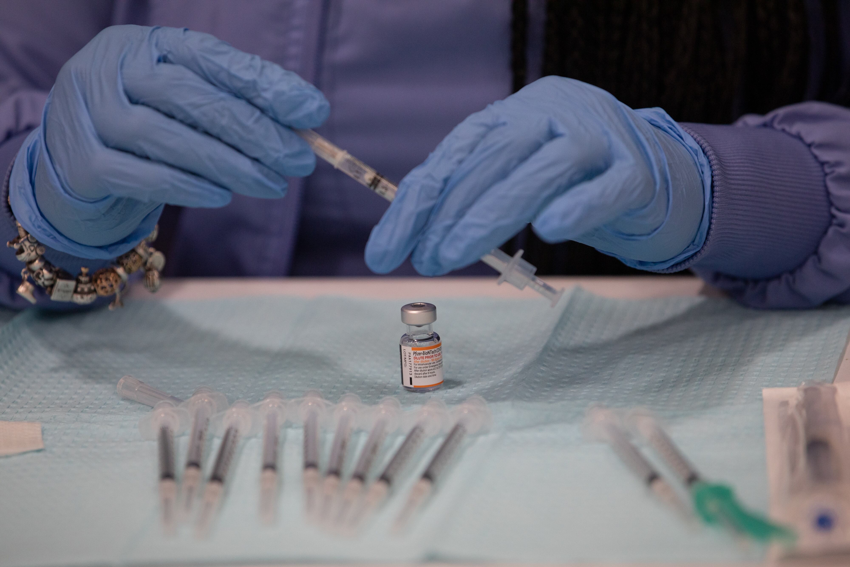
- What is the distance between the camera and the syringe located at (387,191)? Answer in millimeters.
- 415 mm.
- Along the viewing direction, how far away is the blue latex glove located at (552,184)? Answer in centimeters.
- 36.7 cm.
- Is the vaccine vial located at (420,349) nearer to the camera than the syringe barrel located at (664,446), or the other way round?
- The syringe barrel.
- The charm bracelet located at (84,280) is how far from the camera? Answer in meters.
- 0.469 m.
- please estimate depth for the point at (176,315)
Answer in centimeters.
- 50.9 cm.
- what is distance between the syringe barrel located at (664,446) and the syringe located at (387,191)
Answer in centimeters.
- 15.4 cm.
